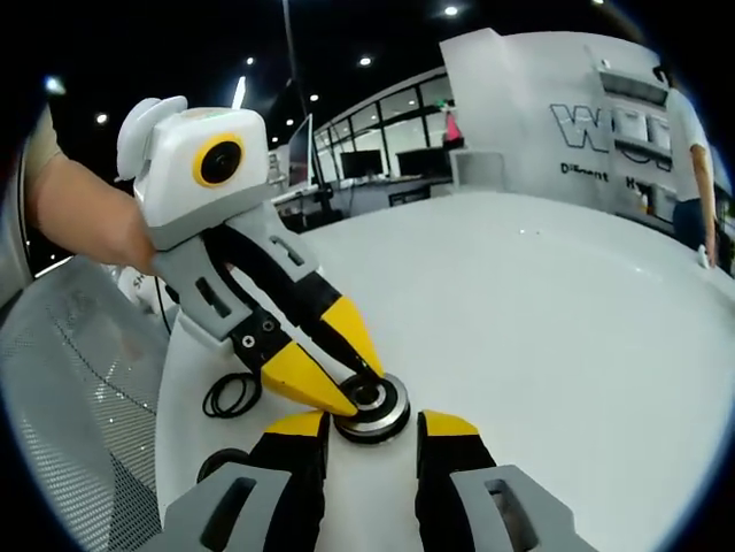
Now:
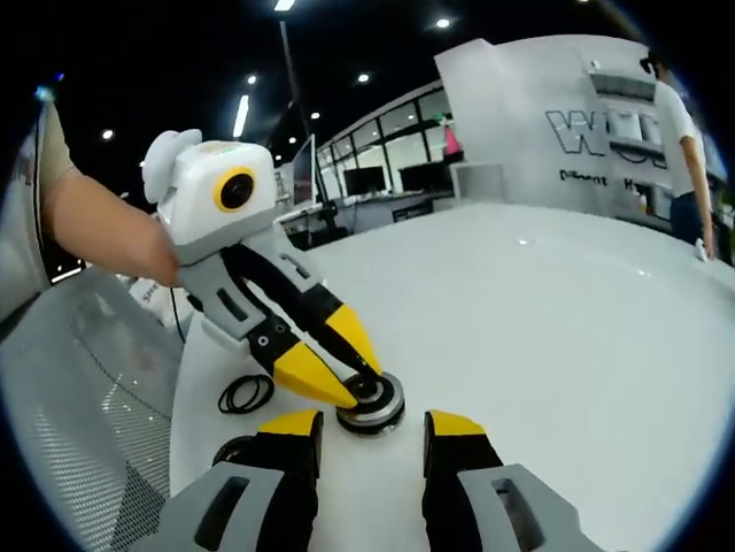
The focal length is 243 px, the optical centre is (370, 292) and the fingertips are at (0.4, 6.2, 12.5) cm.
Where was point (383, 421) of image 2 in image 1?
[386, 431]
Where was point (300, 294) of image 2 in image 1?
[292, 284]
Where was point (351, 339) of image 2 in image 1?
[350, 337]
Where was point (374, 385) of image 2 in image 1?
[376, 389]
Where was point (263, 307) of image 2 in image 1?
[249, 300]
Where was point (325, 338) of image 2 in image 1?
[320, 335]
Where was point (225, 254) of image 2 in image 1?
[207, 237]
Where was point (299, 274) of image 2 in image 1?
[291, 260]
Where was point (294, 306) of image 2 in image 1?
[285, 297]
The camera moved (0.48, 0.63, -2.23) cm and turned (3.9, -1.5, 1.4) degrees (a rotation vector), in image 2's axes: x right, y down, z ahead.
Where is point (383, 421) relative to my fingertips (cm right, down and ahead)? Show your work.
In image 1: (386, 431)
Lens distortion: too large to triangulate
Depth by eye ≈ 12.4 cm
Right of the camera ≈ 0.8 cm
Down from the camera ≈ 7.3 cm
Offset = (right, down, depth) − fingertips = (0.8, 7.3, 12.4) − (0.4, 6.2, 12.5) = (0.4, 1.1, -0.1) cm
Between the fingers? maybe
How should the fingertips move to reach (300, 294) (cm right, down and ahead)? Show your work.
In image 1: (292, 284)
Lens distortion: small
Without the rotation = (292, 284) rotated by (-3.9, 1.5, -1.4) degrees = (299, 302)
Disparity in y = 302 − 294 = 8 px, too small to triangulate
Depth by eye ≈ 14.6 cm
Right of the camera = (x − centre x) × depth ÷ focal length = (300 − 370) × 14.6 ÷ 243 = -4.2 cm
Down from the camera = (y − centre y) × depth ÷ focal length = (294 − 292) × 14.6 ÷ 243 = 0.1 cm
Offset = (right, down, depth) − fingertips = (-4.2, 0.1, 14.6) − (0.4, 6.2, 12.5) = (-4.6, -6.1, 2.1) cm
Between the fingers? no
